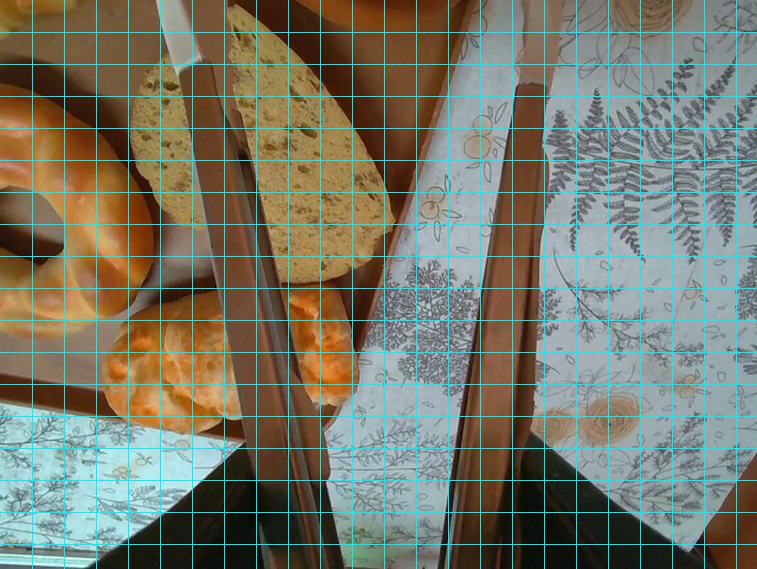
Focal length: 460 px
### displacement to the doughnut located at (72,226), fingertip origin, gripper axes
Approximately 12.8 cm to the left, 1.1 cm up and 10.6 cm forward.

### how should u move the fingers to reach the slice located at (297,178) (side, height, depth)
Shift 3.6 cm to the left, 2.7 cm up and 11.7 cm forward.

